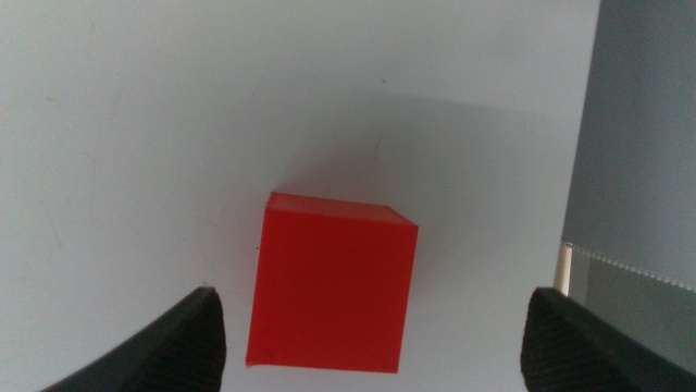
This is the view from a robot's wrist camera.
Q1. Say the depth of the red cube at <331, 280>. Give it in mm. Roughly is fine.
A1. The camera is 149 millimeters from the red cube at <331, 280>.

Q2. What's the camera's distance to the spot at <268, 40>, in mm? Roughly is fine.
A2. 190 millimeters.

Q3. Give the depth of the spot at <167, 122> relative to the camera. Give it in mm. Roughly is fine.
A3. Depth: 188 millimeters.

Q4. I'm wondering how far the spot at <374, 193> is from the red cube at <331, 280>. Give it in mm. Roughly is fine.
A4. The distance is about 62 millimeters.

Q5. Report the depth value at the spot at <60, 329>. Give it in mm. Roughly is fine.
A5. Estimated at 192 millimeters.

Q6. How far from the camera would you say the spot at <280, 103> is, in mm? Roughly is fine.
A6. Somewhere near 193 millimeters.

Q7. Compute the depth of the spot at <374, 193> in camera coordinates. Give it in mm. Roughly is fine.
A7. Approximately 202 millimeters.

